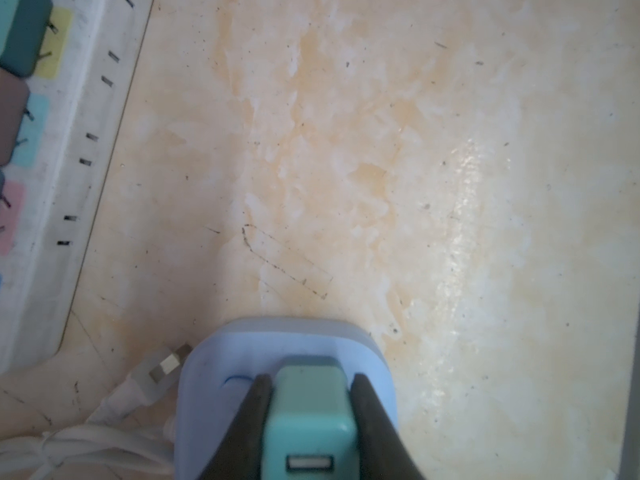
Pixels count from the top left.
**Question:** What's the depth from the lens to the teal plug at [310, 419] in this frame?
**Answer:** approximately 2.7 inches

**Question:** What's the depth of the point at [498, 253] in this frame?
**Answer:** approximately 5.6 inches

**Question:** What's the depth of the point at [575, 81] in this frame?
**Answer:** approximately 5.6 inches

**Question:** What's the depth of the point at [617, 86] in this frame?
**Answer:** approximately 5.5 inches

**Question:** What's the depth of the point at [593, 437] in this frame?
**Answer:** approximately 5.4 inches

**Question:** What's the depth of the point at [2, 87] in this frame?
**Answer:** approximately 4.6 inches

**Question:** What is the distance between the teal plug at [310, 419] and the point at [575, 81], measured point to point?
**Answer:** approximately 7.6 inches

